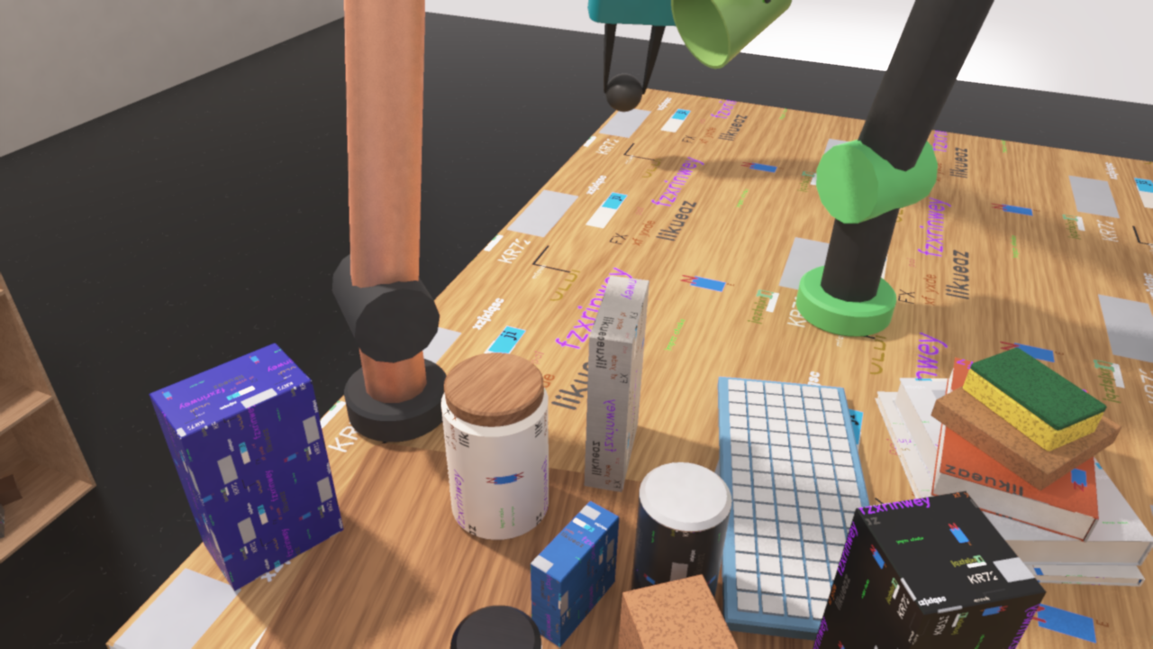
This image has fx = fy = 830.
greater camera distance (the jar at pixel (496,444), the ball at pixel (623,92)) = the ball
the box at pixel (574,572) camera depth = 0.593 metres
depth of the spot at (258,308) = 2.604 metres
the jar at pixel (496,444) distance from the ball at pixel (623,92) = 0.754 metres
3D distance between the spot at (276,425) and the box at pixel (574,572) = 0.245 metres
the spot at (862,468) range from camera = 0.787 metres
